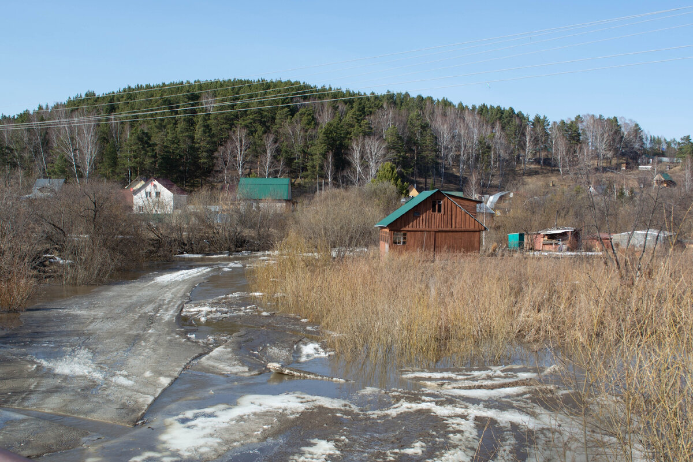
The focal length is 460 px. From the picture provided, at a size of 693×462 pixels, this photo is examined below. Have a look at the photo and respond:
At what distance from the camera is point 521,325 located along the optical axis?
10820 mm

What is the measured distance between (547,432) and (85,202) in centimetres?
2557

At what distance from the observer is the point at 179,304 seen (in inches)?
627

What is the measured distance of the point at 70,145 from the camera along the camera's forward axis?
196 feet

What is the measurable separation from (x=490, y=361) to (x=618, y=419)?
14.9ft

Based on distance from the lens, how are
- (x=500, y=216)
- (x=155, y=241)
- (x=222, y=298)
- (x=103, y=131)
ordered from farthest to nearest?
(x=103, y=131), (x=500, y=216), (x=155, y=241), (x=222, y=298)

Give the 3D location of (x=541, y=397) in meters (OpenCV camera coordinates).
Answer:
(2.70, 2.30, 6.41)

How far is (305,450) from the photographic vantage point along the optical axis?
17.9ft

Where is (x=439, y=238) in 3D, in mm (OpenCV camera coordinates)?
(6281, 489, 31281)

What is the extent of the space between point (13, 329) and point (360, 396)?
8.98m

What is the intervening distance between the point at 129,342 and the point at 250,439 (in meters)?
5.98

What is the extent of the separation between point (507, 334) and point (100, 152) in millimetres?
79309

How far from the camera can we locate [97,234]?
78.7ft

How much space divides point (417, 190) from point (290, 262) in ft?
199

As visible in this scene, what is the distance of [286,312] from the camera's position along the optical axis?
14484 mm

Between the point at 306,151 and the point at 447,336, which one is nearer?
the point at 447,336

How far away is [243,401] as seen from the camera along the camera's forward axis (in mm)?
7031

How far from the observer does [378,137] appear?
70375 millimetres

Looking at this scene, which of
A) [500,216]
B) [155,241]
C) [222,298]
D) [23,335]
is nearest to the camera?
[23,335]

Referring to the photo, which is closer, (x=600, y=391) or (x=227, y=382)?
(x=600, y=391)

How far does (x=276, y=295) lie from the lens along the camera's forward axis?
1569cm

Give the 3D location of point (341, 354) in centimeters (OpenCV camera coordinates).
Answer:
(-12, 262, 982)

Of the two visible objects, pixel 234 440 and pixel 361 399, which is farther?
pixel 361 399
